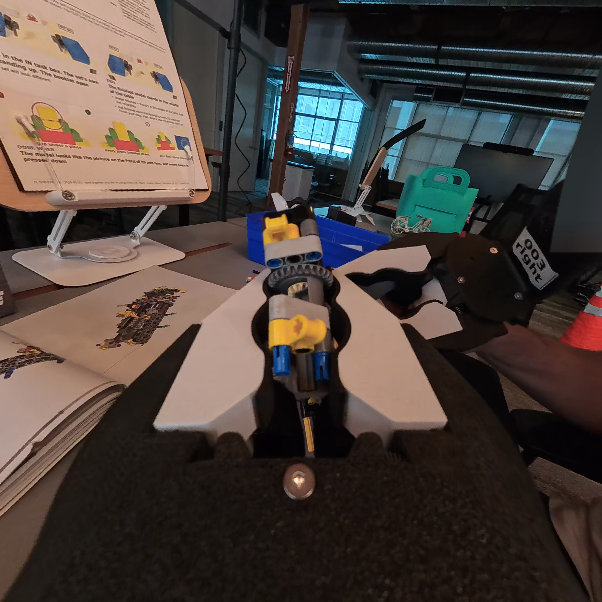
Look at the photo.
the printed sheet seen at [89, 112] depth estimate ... 36.9 centimeters
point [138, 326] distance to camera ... 34.9 centimeters
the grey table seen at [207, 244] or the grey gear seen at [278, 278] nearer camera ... The grey gear
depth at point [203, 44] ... 394.4 centimeters
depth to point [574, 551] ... 24.3 centimeters
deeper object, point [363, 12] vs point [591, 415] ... Point [363, 12]
